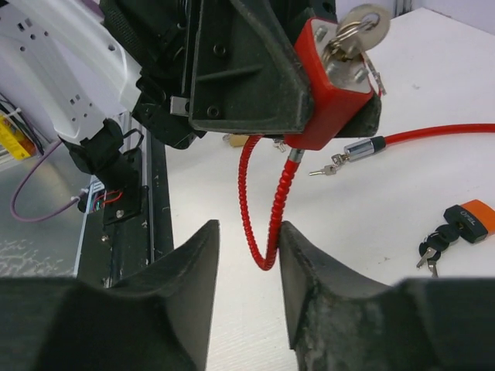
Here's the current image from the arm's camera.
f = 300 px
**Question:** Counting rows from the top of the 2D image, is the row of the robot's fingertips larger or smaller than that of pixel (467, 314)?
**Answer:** The row number is smaller for the robot's fingertips.

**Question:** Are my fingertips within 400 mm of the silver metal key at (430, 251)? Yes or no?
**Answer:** Yes.

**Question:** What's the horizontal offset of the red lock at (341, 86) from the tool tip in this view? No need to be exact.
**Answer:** Maybe 0.03 m to the right.

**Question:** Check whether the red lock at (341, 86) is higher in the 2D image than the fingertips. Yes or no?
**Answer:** Yes.

